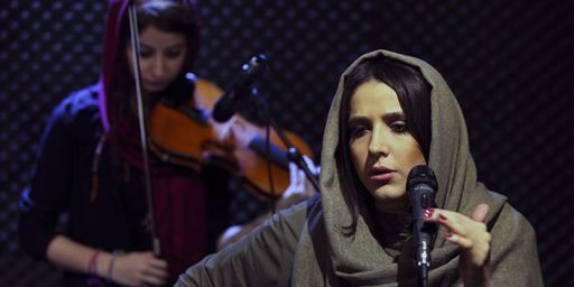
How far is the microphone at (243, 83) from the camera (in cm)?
256.2
